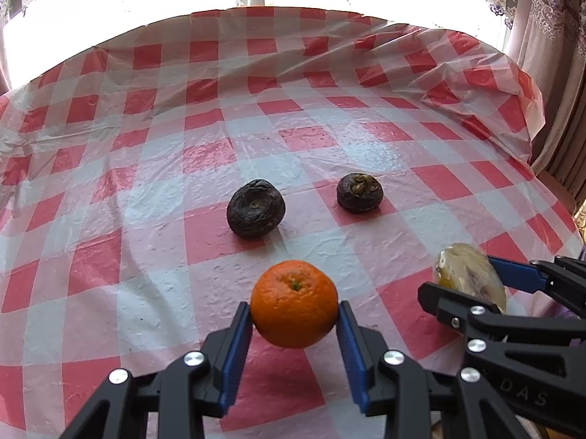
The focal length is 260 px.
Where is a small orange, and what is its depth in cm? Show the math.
Location: (295, 301)
Endpoints: (262, 336), (324, 274)
Apparent size = sqrt((324 - 262)^2 + (336 - 274)^2) = 88 px
Actual size ≈ 3.7 cm
Distance from the camera = focal length * actual size / apparent size = 260 * 3.7 / 88 = 10.9 cm
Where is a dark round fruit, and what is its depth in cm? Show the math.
Location: (254, 211)
Endpoints: (233, 231), (275, 189)
Apparent size = sqrt((275 - 233)^2 + (231 - 189)^2) = 59 px
Actual size ≈ 4.0 cm
Distance from the camera = focal length * actual size / apparent size = 260 * 4.0 / 59 = 17.6 cm
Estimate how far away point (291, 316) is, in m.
0.100
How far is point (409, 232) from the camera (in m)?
0.191
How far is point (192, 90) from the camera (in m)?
0.363
